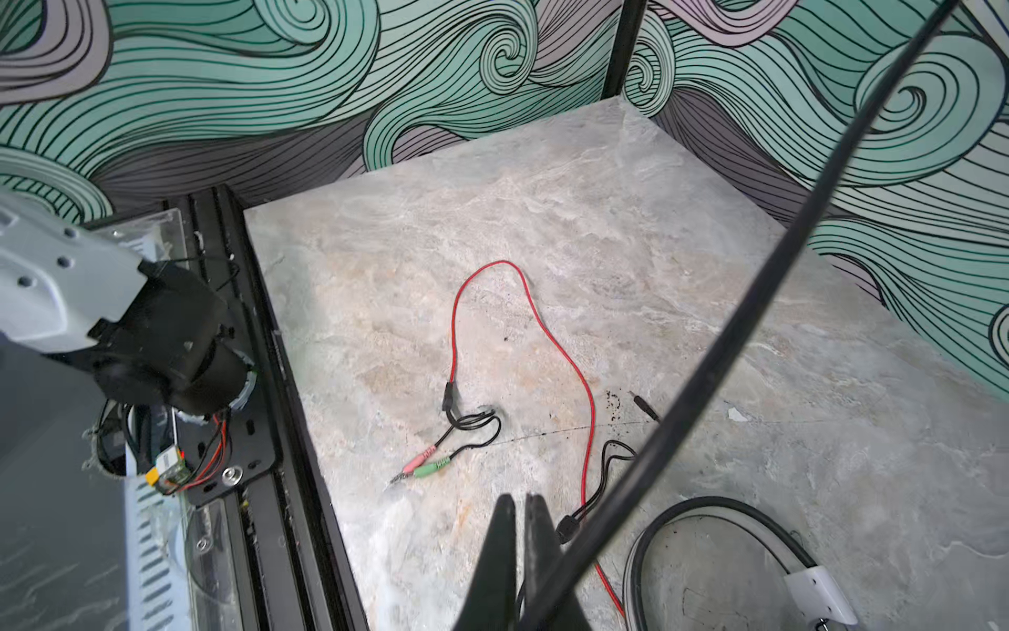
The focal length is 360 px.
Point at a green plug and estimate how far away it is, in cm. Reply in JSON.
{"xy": [425, 469], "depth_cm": 33.6}
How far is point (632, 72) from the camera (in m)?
0.733
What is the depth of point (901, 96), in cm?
43.2
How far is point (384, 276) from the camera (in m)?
0.459
